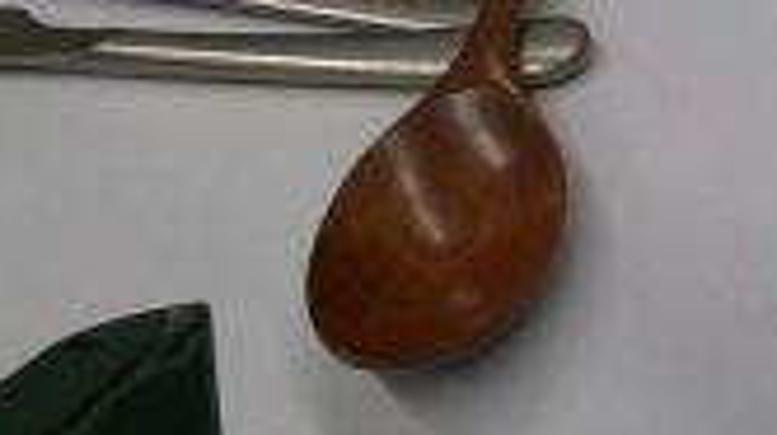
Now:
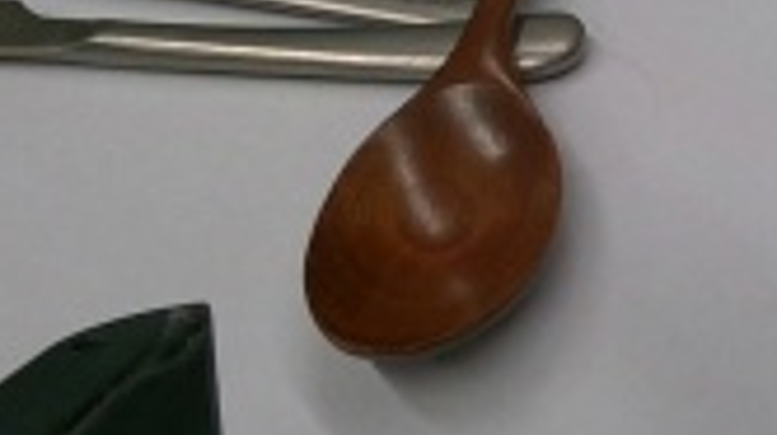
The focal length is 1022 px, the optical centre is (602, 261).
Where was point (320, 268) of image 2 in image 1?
[323, 278]
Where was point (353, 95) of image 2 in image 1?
[357, 102]
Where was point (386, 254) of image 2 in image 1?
[389, 264]
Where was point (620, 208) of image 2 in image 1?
[626, 215]
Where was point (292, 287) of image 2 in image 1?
[294, 298]
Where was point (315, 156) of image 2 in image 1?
[319, 164]
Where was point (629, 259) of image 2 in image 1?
[635, 267]
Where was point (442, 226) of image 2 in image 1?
[446, 235]
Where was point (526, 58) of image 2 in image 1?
[531, 63]
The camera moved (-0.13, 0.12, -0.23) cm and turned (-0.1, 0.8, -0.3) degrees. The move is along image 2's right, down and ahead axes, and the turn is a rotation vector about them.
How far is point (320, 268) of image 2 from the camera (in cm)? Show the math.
In image 1: (323, 278)
Lens distortion: small
Without the rotation = (323, 278) rotated by (0.1, -0.8, 0.3) degrees = (308, 275)
Disparity in x = 308 - 320 = -12 px
Pixels from centre = 308 - 602 = -294 px
Depth = (focal length * move right - pixels from centre * move ahead) / disparity = (1022 * (-0.13) - (-294) * (-0.23)) / (-12) = (-132.86 - 67.62) / (-12) = -200.48 / (-12) = 16.7 cm
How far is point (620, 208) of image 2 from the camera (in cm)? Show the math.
In image 1: (626, 215)
Lens distortion: small
Without the rotation = (626, 215) rotated by (0.1, -0.8, 0.3) degrees = (612, 213)
Disparity in x = 612 - 620 = -8 px, too small to triangulate
Depth by eye ~ 18.3 cm
